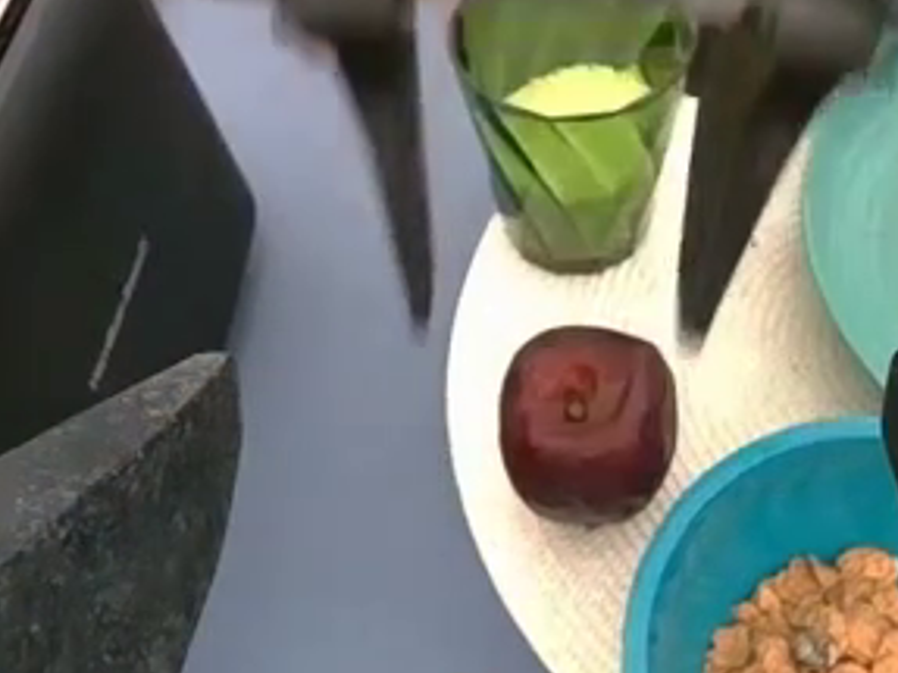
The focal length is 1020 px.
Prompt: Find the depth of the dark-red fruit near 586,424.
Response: 322 mm

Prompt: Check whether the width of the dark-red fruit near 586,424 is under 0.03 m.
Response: No

